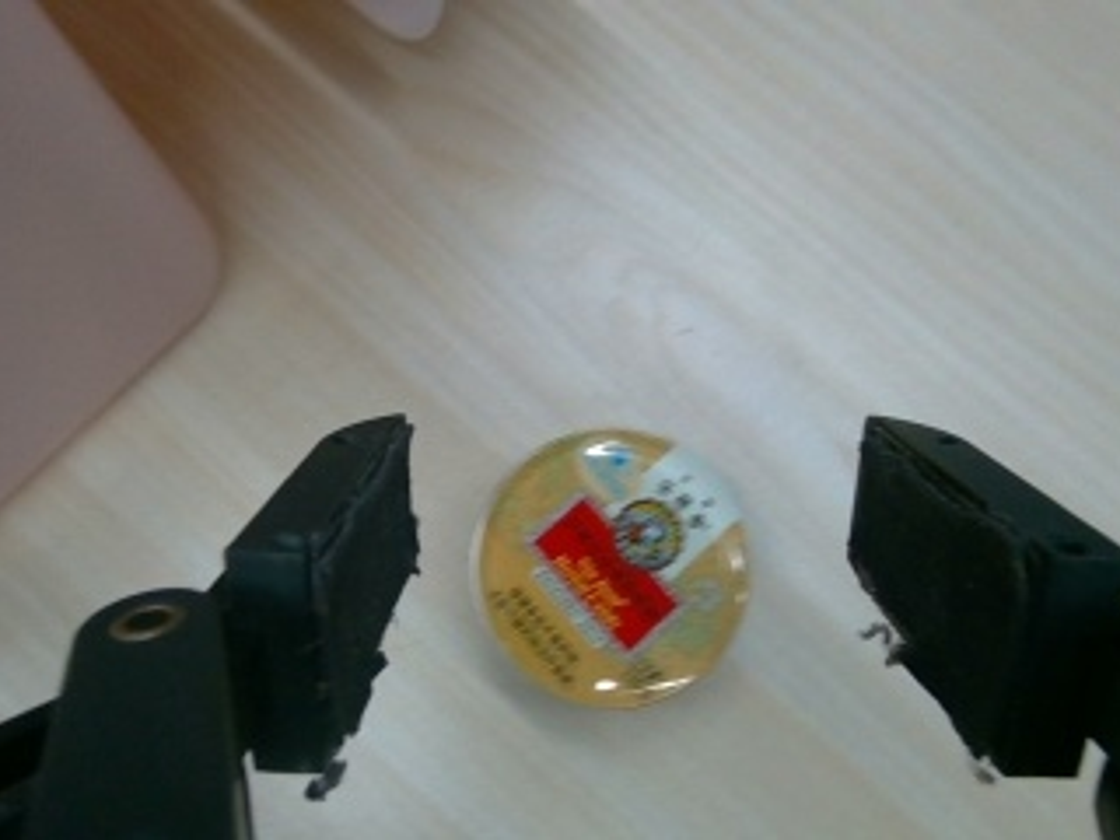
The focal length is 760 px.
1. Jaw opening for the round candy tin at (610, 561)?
roughly 6.7 cm
